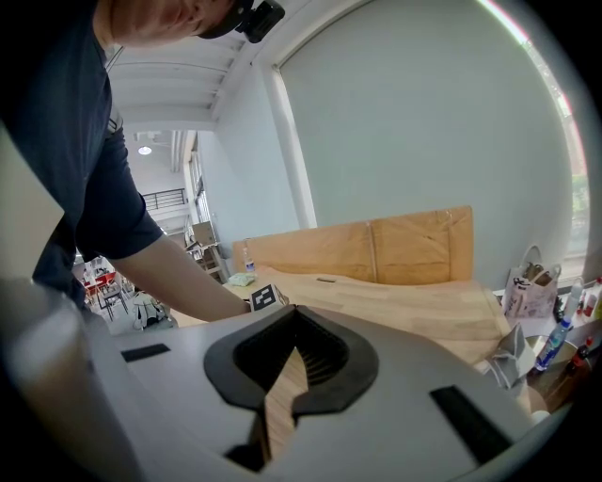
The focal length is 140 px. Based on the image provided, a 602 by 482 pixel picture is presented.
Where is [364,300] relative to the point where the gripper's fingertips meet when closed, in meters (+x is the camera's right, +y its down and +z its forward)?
(0.238, 0.175, 0.366)

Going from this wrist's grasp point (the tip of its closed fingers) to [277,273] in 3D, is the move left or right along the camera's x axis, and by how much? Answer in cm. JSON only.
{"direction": "left", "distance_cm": 16.2}

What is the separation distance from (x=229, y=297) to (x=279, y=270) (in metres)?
0.851

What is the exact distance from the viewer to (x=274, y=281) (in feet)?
2.872

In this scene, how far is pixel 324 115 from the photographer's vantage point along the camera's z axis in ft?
2.543

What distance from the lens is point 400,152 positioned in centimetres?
59.3

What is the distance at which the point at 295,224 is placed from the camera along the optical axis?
961 millimetres

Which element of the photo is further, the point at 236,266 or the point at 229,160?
the point at 236,266

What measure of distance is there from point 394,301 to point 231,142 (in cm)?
194.0

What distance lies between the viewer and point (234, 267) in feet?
5.948

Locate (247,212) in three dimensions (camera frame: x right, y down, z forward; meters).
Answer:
(-0.549, -0.271, 1.395)

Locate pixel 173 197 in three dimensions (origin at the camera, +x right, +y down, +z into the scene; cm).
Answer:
(-568.6, -184.6, 493.9)

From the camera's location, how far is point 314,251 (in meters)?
0.826

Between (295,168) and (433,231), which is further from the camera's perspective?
(295,168)

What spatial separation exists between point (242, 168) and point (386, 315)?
157.2 cm

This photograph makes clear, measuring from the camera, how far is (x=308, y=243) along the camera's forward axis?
2.776ft

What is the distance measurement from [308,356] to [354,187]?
2.890ft

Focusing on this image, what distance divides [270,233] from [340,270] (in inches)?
27.52

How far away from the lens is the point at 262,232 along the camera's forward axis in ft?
4.199

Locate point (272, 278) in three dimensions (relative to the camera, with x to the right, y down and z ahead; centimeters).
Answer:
(-19.6, 26.7, 93.1)

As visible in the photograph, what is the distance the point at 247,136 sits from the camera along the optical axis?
1.105m

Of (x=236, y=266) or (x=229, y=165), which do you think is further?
(x=236, y=266)

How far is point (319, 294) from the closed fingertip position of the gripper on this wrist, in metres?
0.543

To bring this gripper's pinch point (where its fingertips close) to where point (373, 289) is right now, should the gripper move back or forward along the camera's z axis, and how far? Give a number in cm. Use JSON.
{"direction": "forward", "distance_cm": 41.6}

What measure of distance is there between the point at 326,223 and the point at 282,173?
466 millimetres

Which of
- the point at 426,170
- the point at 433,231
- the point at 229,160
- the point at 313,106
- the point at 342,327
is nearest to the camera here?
the point at 342,327

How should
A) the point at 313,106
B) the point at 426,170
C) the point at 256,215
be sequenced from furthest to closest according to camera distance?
the point at 256,215 → the point at 313,106 → the point at 426,170
